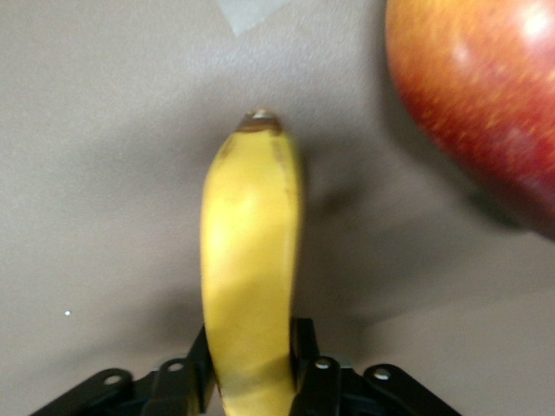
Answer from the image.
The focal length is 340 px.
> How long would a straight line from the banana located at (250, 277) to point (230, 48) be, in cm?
8.3
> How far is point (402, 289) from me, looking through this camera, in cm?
15.5
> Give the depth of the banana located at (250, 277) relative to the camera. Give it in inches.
4.5
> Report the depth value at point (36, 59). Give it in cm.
12.2
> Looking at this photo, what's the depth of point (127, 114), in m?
0.129
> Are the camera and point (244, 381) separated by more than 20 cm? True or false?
false
